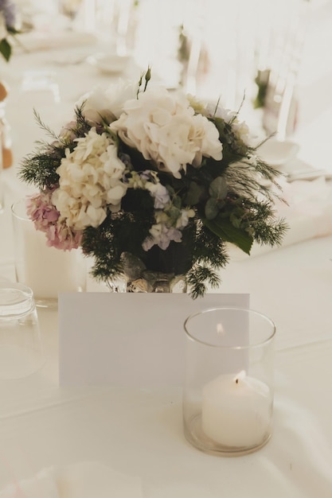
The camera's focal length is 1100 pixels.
What's the camera depth reading for the flower bouquet @ (153, 185), in inches? Tell me briefly. Approximately 40.7 in.
So how far away from us is the white candle in background @ (48, 266) in this picture, in inches? Tell me briefly. 51.3 in from the camera.
The place card @ (128, 336) vs the white plate @ (278, 152): is the first one nearer the camera? Yes or no? yes
What distance is the glass candle holder @ (228, 380) from the camera at, in inches? Tell me briefly. 41.0 in from the camera.
